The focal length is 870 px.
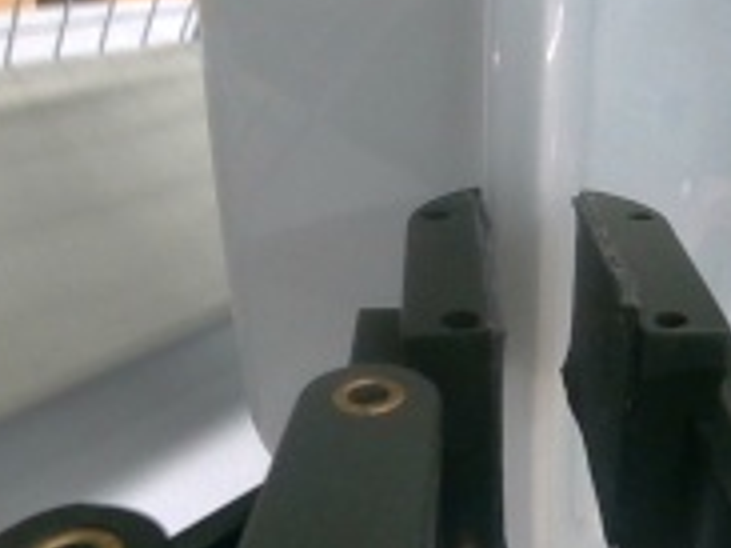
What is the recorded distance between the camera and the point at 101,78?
43.6cm

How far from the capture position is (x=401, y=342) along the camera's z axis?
0.270 feet

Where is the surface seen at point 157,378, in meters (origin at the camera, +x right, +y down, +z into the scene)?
(-0.081, 0.041, 0.355)

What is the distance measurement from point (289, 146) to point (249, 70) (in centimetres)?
1.5

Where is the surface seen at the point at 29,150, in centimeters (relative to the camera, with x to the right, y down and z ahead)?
(-14.0, -5.2, 38.7)

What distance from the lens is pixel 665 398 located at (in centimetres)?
7.9

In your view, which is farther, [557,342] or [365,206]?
[365,206]

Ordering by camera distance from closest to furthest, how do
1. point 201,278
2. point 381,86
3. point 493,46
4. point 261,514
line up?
point 261,514, point 493,46, point 381,86, point 201,278

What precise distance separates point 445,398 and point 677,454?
0.076 feet

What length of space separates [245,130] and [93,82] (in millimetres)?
297

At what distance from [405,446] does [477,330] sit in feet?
0.056

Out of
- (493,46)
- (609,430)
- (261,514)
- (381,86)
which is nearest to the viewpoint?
(261,514)

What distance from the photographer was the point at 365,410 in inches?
2.89

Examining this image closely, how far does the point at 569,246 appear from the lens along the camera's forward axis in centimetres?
12.3

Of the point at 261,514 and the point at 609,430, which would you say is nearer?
the point at 261,514

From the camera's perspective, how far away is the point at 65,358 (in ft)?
1.078

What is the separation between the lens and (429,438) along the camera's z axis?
6.9 centimetres

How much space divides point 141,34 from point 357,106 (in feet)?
1.201

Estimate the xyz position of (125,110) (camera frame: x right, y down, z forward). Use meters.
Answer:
(-0.111, -0.077, 0.428)

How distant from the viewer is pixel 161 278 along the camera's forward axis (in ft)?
1.216

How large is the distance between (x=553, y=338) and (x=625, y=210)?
0.098ft

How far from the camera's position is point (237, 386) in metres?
0.368

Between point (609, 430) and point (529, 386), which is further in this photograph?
point (529, 386)
